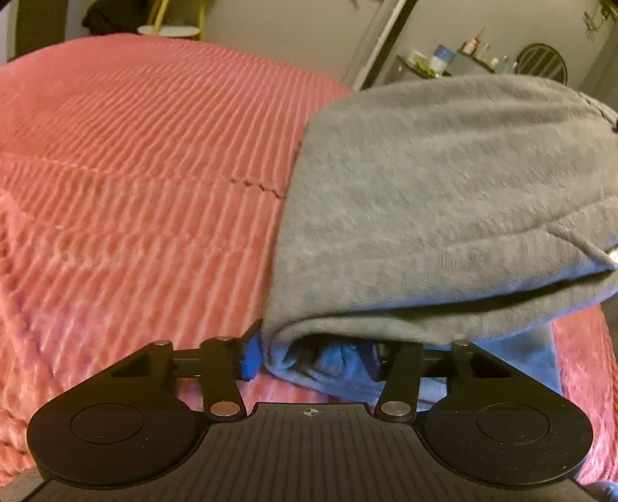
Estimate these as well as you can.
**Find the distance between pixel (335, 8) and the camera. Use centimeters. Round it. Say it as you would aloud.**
one hundred twenty-eight centimetres

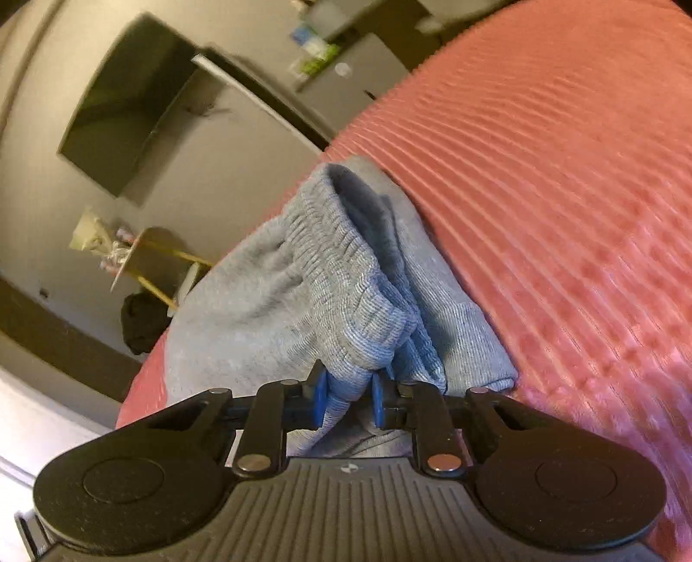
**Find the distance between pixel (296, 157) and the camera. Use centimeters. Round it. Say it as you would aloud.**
one hundred seventy-five centimetres

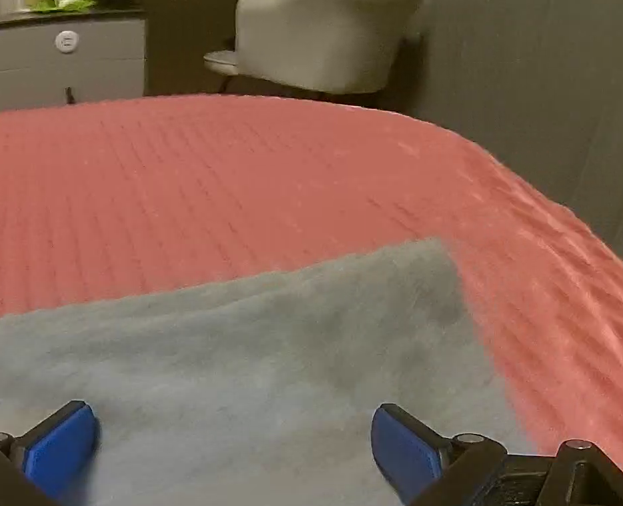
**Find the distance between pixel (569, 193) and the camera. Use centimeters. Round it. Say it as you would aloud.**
ninety-nine centimetres

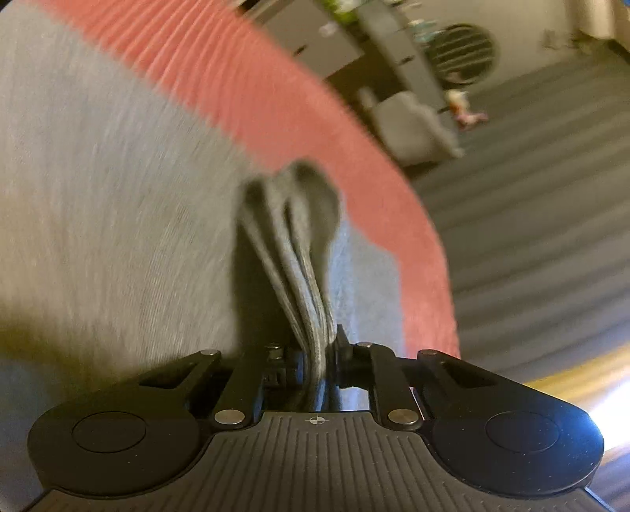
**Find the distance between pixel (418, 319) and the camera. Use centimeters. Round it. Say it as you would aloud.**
forty-three centimetres

